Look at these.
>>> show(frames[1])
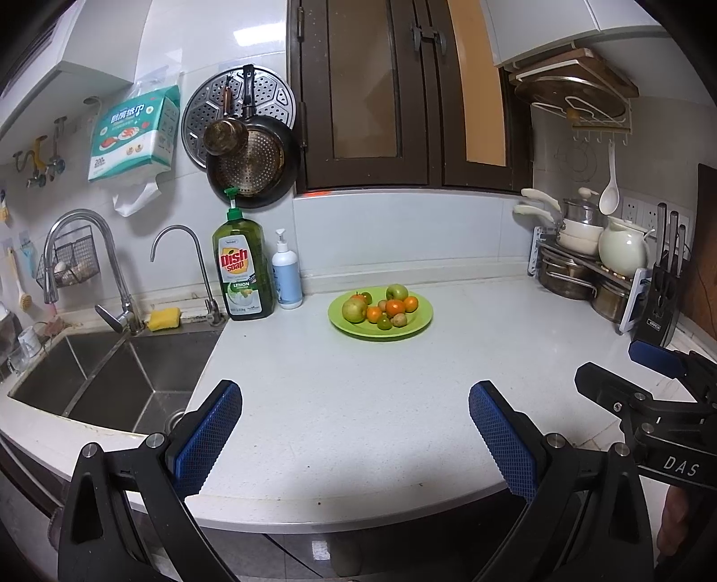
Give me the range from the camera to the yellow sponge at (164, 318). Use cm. 60.2 cm
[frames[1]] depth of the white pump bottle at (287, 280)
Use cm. 60.9 cm
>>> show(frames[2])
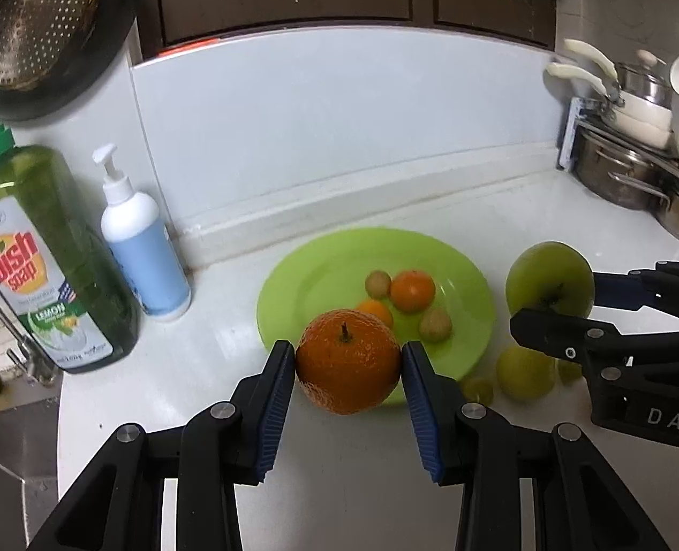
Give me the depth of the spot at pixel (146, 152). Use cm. 28.7 cm
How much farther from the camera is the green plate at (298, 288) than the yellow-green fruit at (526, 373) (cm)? 12.1 cm
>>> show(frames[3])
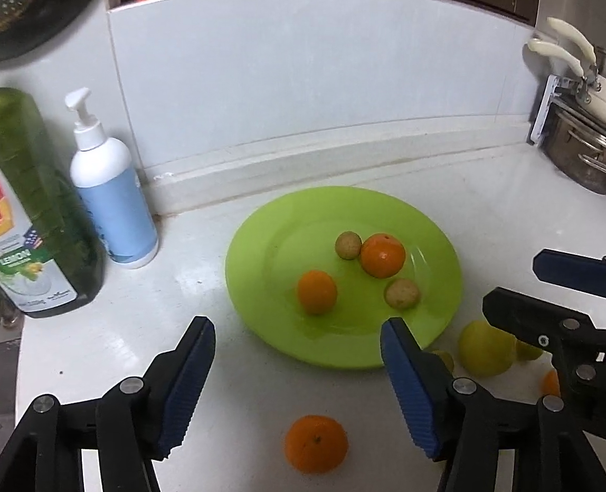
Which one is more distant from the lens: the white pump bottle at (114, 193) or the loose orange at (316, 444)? The white pump bottle
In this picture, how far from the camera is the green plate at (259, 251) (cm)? 30.9 cm
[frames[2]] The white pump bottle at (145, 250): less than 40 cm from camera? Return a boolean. True
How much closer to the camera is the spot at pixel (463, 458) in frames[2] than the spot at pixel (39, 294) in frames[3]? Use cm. 16.3 cm
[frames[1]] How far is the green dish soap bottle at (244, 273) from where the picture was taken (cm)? 55.0 cm
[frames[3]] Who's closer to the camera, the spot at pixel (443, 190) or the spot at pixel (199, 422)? The spot at pixel (199, 422)
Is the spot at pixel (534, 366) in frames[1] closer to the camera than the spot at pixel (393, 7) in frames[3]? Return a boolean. False
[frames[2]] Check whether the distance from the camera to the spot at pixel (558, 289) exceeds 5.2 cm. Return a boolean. True
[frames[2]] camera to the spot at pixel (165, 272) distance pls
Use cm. 28.5 cm
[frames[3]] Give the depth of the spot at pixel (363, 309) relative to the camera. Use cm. 27.5 cm
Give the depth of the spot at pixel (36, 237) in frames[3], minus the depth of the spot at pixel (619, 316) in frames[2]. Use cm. -7.1 cm
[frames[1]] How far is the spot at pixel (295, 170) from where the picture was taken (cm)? 57.4 cm
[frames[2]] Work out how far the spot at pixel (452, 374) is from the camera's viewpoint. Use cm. 23.4 cm
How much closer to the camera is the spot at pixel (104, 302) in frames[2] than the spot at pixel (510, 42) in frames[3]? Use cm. 14.2 cm
